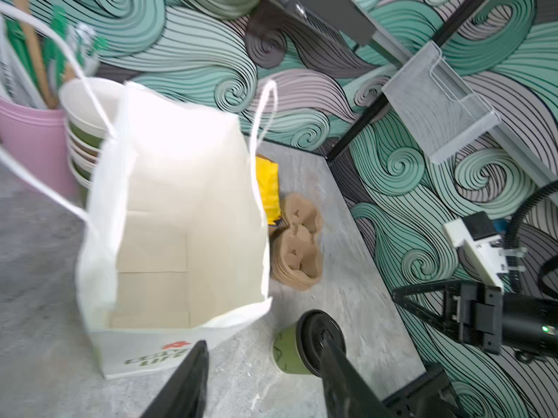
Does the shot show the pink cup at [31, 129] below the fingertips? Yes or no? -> No.
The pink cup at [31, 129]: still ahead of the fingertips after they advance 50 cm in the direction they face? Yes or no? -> No.
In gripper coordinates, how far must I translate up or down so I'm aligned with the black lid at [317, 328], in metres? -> 0.226 m down.
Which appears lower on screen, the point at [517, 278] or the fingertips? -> The fingertips.
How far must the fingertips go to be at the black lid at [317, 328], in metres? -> 0.305 m.
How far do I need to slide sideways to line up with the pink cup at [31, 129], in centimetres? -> 28.9 cm left.
